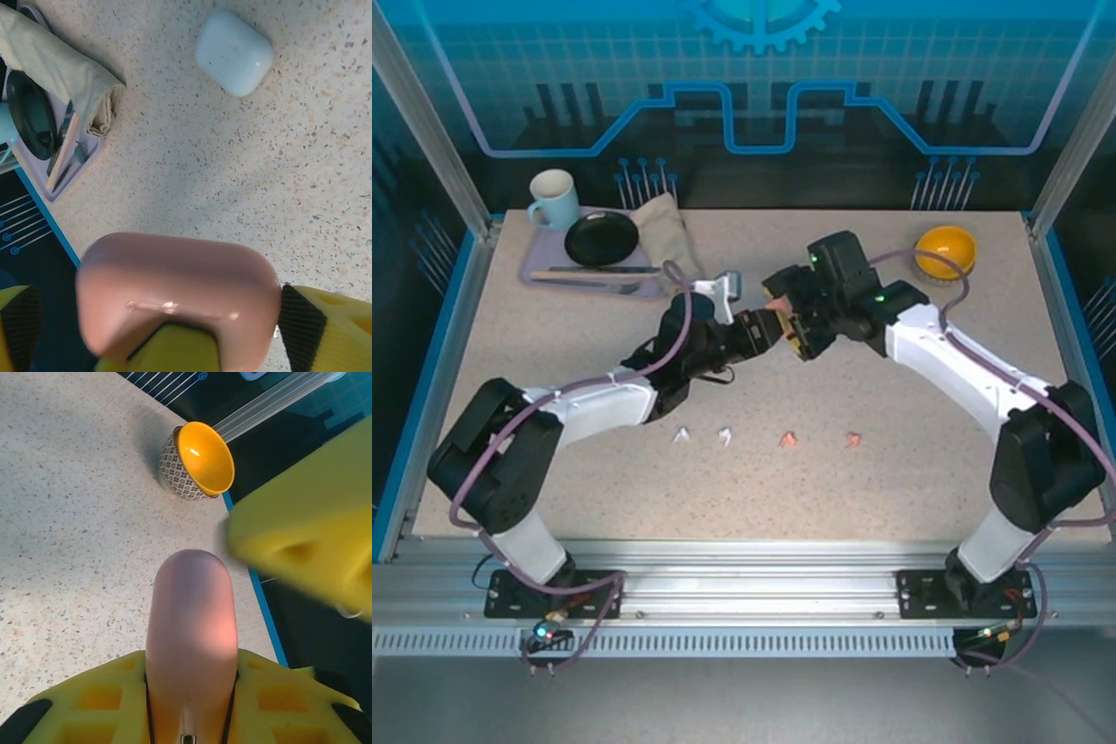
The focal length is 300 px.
wrist camera: gripper needs up or down to point at the white case seen at (235, 53)? Answer: up
Compared with the jaws, is the white case seen at (235, 53) on the left or the right? Answer: right
From the tips of the fingers, how far forward along the approach axis is the white case seen at (235, 53)? Measure in cm. Roughly is fine. Just the number. Answer: 16
